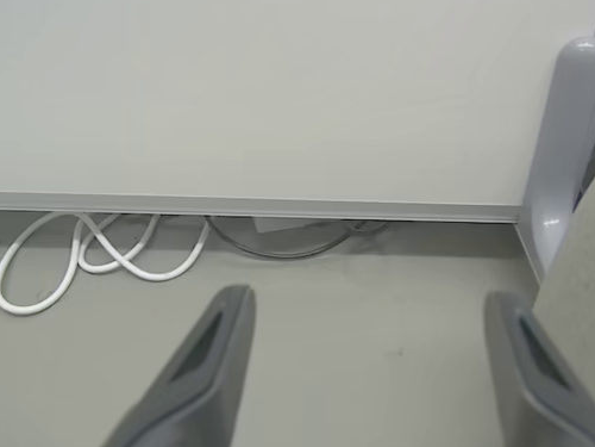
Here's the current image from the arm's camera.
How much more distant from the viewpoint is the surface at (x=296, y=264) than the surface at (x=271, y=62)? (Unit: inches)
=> Around 5.1 inches deeper.
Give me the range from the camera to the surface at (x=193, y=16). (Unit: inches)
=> I'd estimate 18.5 inches.
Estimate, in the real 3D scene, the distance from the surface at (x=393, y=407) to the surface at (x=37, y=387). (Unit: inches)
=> Straight line: 11.5 inches.
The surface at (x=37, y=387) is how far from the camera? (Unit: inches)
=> Depth: 19.5 inches.
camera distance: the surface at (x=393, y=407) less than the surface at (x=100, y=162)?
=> yes
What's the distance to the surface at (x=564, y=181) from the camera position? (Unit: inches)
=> About 20.2 inches.
